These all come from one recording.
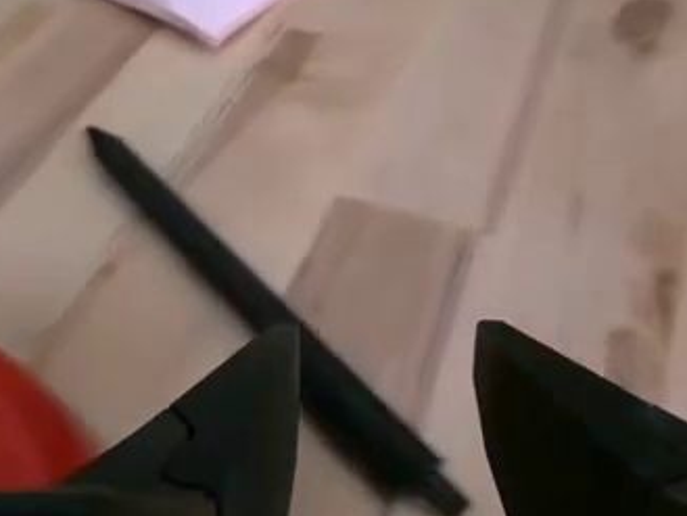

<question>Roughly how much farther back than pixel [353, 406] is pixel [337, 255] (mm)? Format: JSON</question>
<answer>{"result_mm": 26}</answer>
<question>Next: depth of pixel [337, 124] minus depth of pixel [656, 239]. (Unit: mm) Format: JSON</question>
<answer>{"result_mm": 29}</answer>
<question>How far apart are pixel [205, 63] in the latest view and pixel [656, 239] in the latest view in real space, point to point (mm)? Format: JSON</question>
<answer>{"result_mm": 143}</answer>
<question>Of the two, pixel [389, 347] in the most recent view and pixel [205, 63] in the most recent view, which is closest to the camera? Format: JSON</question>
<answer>{"result": "pixel [389, 347] in the most recent view"}</answer>
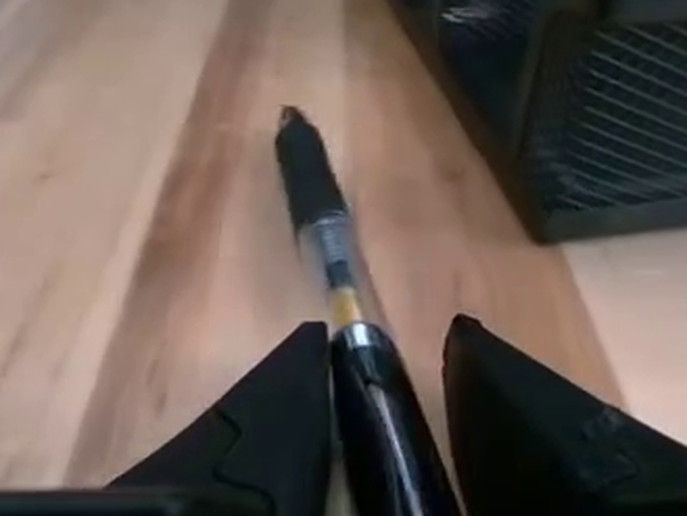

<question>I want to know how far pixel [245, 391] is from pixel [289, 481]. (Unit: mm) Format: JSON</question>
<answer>{"result_mm": 15}</answer>
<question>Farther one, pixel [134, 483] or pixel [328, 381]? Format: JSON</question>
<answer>{"result": "pixel [328, 381]"}</answer>
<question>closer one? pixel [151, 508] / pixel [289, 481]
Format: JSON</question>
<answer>{"result": "pixel [151, 508]"}</answer>
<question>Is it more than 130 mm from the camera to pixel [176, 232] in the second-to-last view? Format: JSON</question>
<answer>{"result": true}</answer>
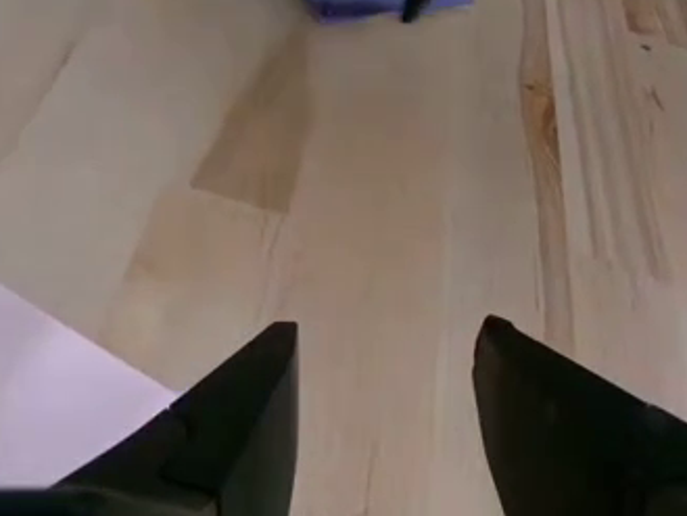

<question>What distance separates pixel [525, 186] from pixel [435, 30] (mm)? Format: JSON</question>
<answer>{"result_mm": 88}</answer>
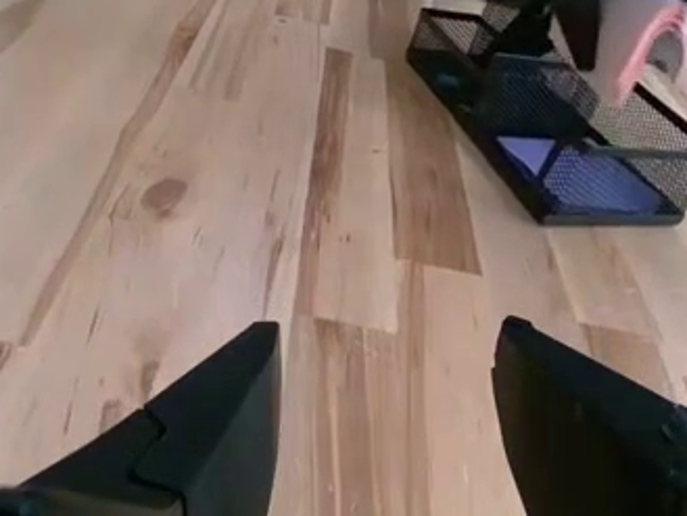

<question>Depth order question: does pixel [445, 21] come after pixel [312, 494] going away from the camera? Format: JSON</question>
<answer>{"result": true}</answer>
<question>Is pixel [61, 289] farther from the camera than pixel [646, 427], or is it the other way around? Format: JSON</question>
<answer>{"result": "pixel [61, 289]"}</answer>
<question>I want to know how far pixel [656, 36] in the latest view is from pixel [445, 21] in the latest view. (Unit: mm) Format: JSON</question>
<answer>{"result_mm": 200}</answer>
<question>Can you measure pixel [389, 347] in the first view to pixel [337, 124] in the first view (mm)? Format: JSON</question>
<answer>{"result_mm": 73}</answer>
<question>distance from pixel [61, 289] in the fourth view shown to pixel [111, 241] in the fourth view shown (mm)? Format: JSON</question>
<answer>{"result_mm": 34}</answer>
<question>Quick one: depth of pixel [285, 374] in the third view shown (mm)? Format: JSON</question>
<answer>{"result_mm": 85}</answer>
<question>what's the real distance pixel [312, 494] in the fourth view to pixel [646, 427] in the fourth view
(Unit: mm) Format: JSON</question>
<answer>{"result_mm": 163}</answer>
